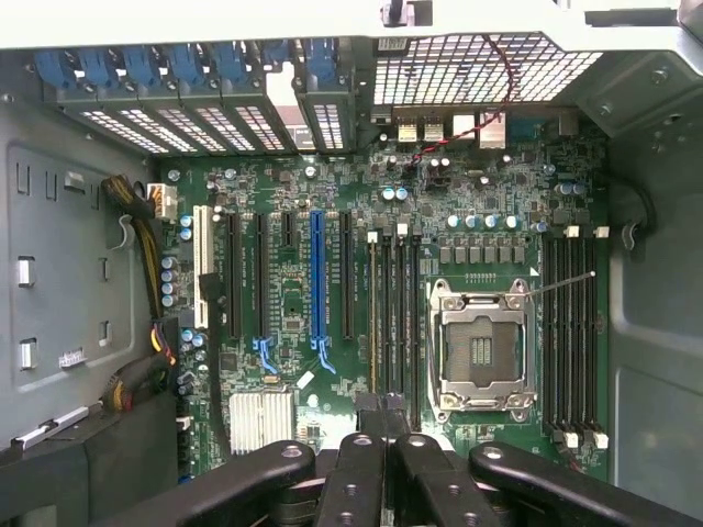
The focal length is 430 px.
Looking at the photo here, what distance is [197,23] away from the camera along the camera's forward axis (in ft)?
0.53

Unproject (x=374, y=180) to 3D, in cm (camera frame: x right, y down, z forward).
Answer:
(1.7, -6.3, 31.0)

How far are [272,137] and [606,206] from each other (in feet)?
0.78

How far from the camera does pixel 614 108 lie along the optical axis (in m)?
0.23

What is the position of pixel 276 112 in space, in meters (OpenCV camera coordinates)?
(-0.039, -0.083, 0.229)

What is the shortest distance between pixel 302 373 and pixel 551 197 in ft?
0.72

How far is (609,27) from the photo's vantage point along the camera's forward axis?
6.81 inches

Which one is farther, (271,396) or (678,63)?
(271,396)

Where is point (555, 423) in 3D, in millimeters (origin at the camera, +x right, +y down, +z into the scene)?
(146, 110, 305)

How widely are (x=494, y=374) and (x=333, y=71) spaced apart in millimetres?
227

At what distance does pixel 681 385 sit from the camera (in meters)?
0.24

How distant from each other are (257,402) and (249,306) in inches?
2.68

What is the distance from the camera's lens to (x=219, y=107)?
0.22m

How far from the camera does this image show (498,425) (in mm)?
309

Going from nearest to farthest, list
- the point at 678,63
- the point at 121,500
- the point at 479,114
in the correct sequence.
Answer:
1. the point at 678,63
2. the point at 121,500
3. the point at 479,114

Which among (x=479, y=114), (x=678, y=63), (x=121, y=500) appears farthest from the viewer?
(x=479, y=114)

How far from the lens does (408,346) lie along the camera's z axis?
308mm

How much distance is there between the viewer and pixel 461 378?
1.004 ft

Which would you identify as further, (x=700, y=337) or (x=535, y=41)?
(x=700, y=337)

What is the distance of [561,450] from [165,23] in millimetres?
326

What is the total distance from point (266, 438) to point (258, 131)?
20.8 cm

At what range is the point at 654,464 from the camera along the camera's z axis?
0.26m

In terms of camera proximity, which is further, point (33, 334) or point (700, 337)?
point (700, 337)
